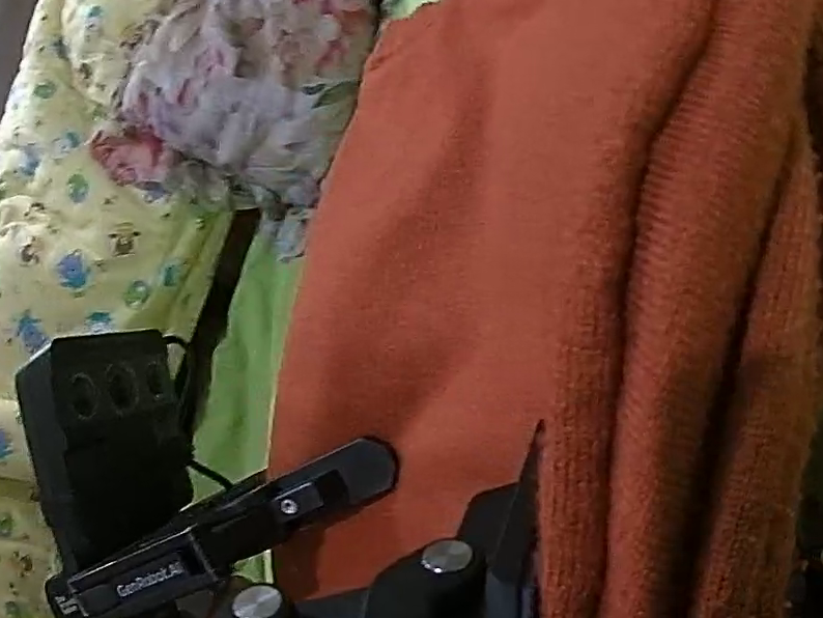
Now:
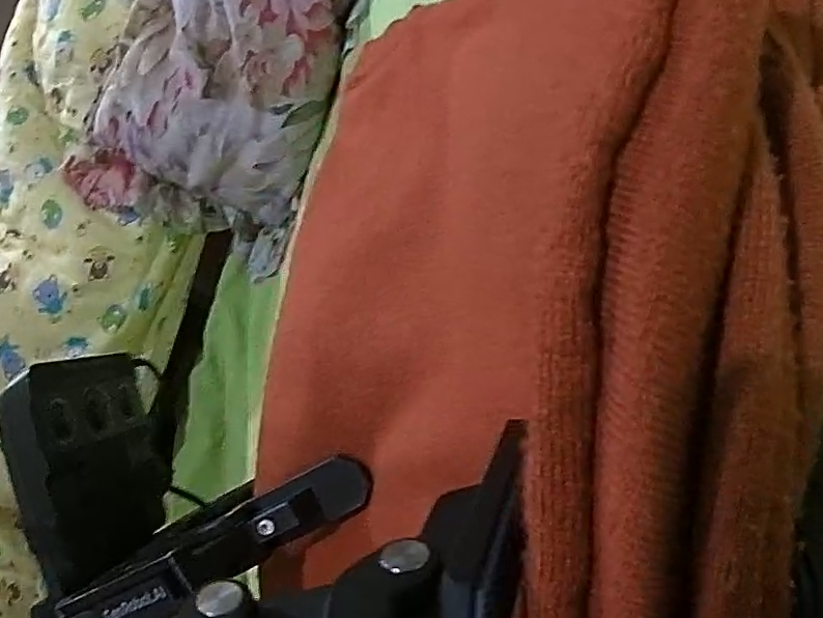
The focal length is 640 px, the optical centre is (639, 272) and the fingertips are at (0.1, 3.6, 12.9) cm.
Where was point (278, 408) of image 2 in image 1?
[292, 392]
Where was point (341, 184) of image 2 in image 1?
[363, 166]
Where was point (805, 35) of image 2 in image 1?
out of view
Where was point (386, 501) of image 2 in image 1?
[412, 488]
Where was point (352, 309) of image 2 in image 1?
[374, 295]
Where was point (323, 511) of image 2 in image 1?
[349, 493]
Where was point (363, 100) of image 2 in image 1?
[385, 81]
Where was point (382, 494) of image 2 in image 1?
[409, 480]
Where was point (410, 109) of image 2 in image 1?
[435, 92]
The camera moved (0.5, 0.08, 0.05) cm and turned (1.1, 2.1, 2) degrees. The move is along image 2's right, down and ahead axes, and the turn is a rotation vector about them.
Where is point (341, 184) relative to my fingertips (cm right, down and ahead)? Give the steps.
Match in image 1: (363, 166)
Lens distortion: too large to triangulate
Depth by eye ≈ 22.5 cm
Right of the camera ≈ -11.4 cm
Down from the camera ≈ -3.4 cm
Offset = (right, down, depth) − fingertips = (-11.4, -3.4, 22.5) − (0.1, 3.6, 12.9) = (-11.5, -7.0, 9.6) cm
Would the fingertips close on that exact spot? no
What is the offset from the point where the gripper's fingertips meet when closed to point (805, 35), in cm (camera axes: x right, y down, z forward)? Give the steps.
Match in image 1: out of view, so can't triangulate
Depth by eye ≈ 11.7 cm
Right of the camera ≈ 3.3 cm
Down from the camera ≈ -4.7 cm
Offset = (right, down, depth) − fingertips = (3.3, -4.7, 11.7) − (0.1, 3.6, 12.9) = (3.2, -8.3, -1.2) cm
Would the fingertips close on that exact spot? no
